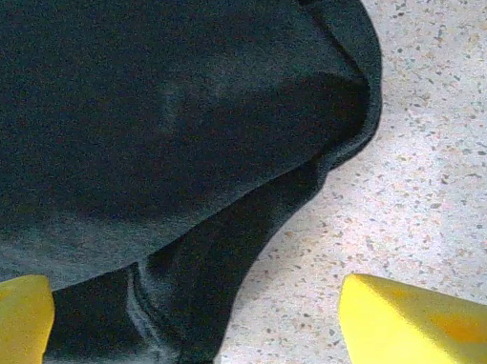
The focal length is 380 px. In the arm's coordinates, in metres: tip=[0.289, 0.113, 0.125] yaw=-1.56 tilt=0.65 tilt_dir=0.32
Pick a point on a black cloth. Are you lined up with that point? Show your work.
Black cloth: at (108, 134)
Where the gripper would land, going straight down: (235, 257)
Offset right in the image ~ -0.051 m
Offset up in the image ~ 0.055 m
Image right, in the arm's axes = (cos(yaw), sin(yaw)) = (cos(-1.56), sin(-1.56)) = (0.011, -1.000)
Image up, in the arm's axes = (-sin(yaw), cos(yaw)) = (1.000, 0.011)
Move = offset right * image right + offset up * image up = -0.051 * (0.011, -1.000) + 0.055 * (1.000, 0.011) = (0.054, 0.052) m
Goal = tip + move = (0.289, 0.113) + (0.054, 0.052) = (0.343, 0.165) m
Length of the move = sqrt(0.054**2 + 0.052**2) = 0.075 m
Lined up (within 0.02 m)? 0.075 >= 0.02, so no
